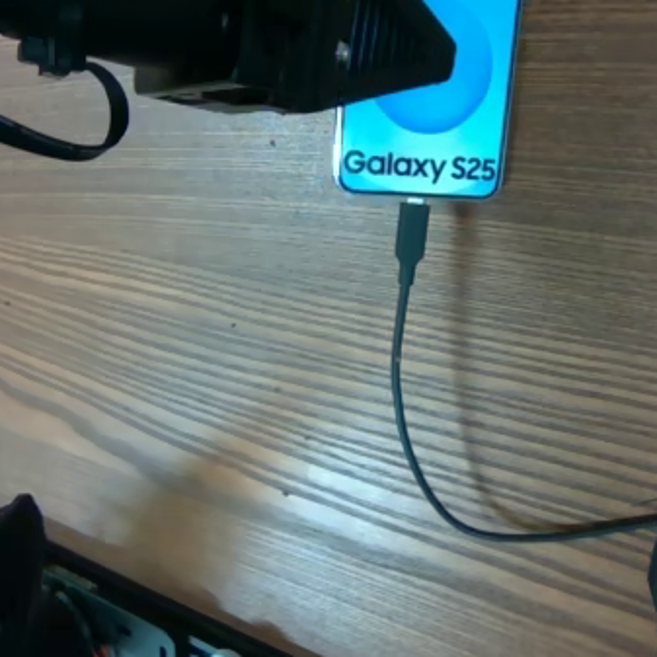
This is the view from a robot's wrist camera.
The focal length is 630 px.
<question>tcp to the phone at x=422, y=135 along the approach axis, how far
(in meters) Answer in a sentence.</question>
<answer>Along the gripper's pointing direction, the phone at x=422, y=135 lies ahead of the fingertips by 0.196 meters.</answer>
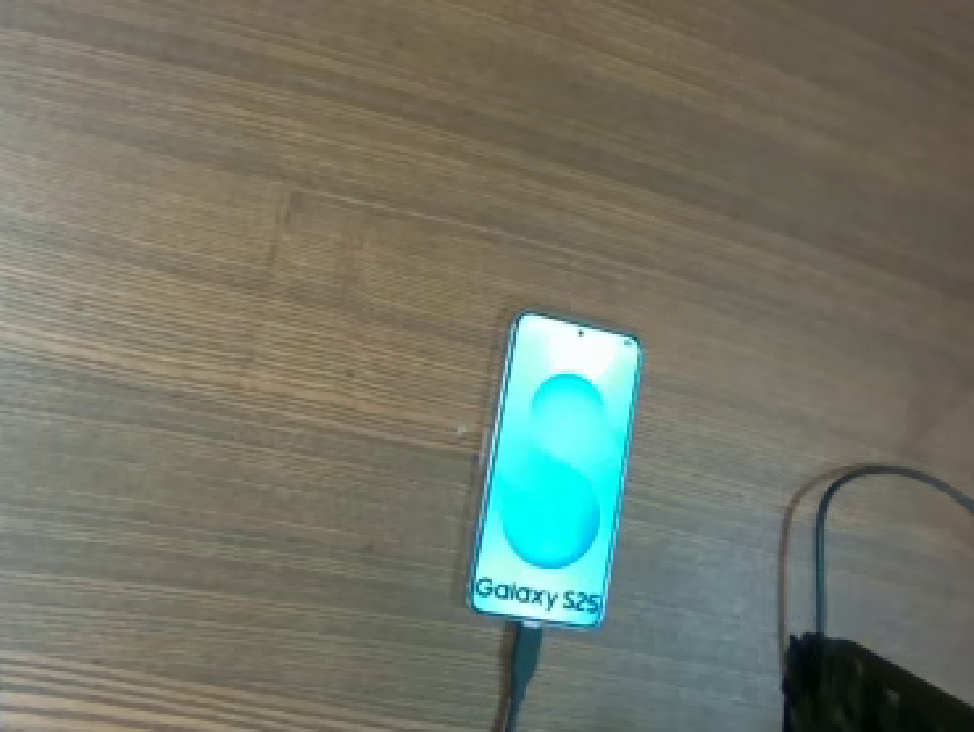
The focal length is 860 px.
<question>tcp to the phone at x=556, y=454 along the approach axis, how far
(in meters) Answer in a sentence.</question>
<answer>Along the gripper's pointing direction, the phone at x=556, y=454 lies ahead of the fingertips by 0.285 meters.</answer>
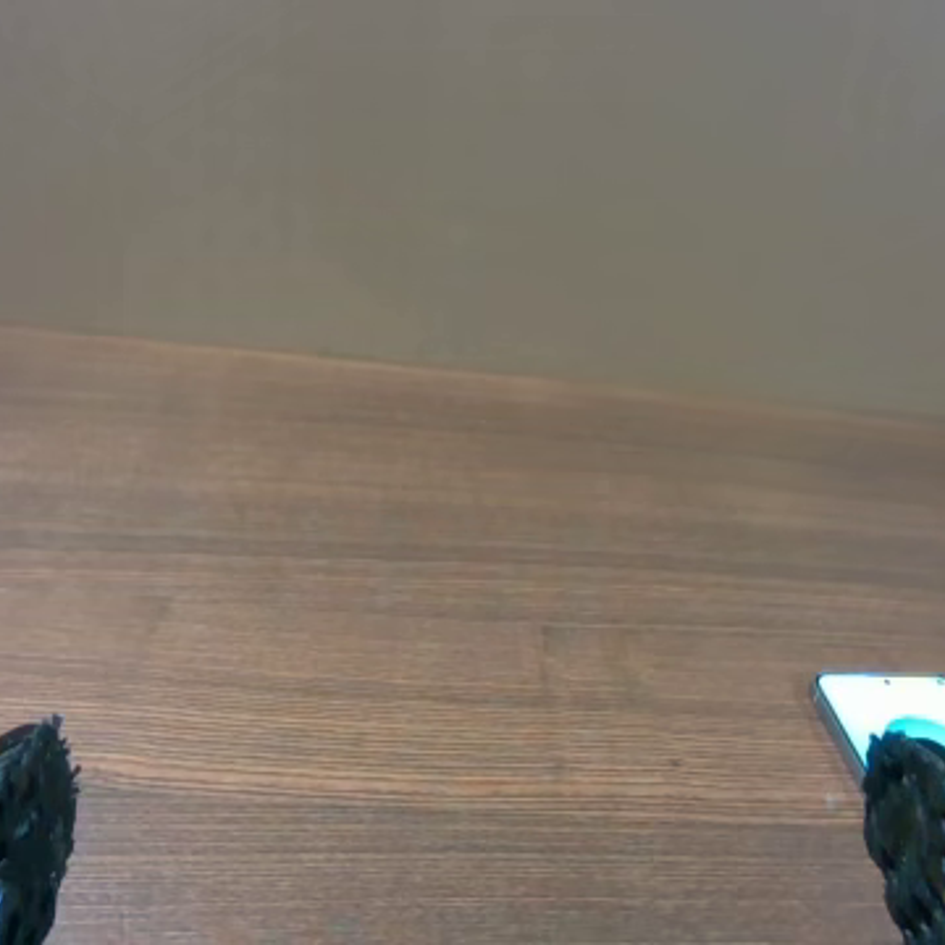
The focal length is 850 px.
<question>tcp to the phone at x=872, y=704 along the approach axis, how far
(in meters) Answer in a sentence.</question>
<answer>Along the gripper's pointing direction, the phone at x=872, y=704 lies ahead of the fingertips by 0.213 meters.</answer>
